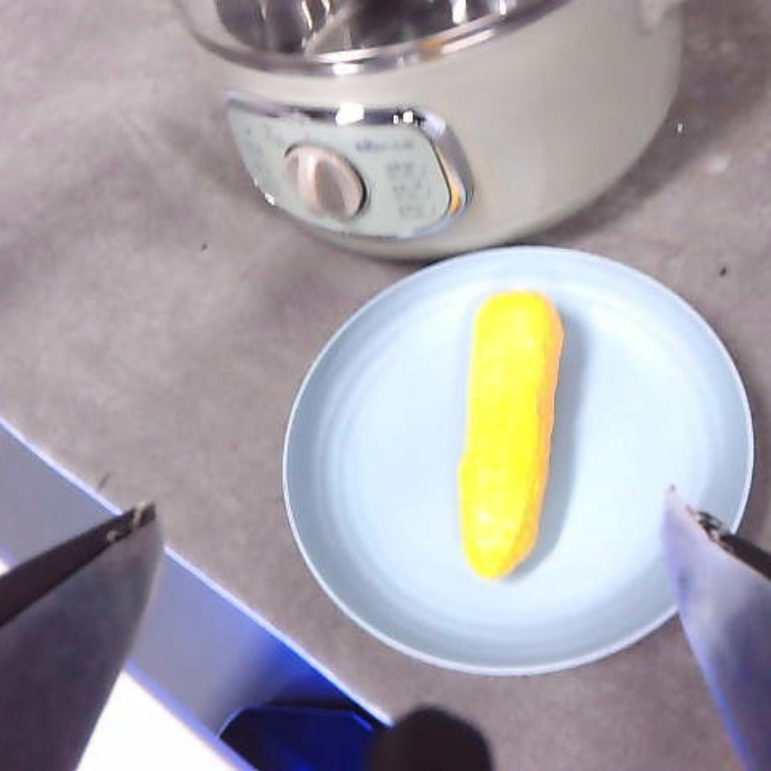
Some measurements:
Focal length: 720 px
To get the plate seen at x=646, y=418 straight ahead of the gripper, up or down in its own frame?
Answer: down
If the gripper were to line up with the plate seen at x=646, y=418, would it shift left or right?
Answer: right
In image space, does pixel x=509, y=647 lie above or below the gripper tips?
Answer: below
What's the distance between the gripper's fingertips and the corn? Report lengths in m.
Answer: 0.172 metres
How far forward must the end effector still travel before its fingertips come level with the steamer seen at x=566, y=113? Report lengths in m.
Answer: 0.219 metres
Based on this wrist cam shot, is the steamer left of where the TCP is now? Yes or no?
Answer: no
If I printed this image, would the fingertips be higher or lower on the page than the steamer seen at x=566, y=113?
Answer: lower
